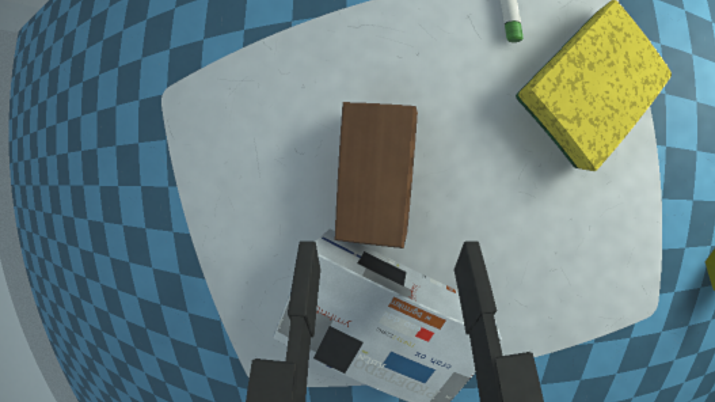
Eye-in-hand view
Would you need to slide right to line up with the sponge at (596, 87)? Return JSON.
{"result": true}
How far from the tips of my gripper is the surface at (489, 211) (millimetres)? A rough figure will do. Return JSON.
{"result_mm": 87}
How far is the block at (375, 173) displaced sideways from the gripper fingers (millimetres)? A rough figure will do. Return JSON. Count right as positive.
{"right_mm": -5}
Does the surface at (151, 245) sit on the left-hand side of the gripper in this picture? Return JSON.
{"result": true}
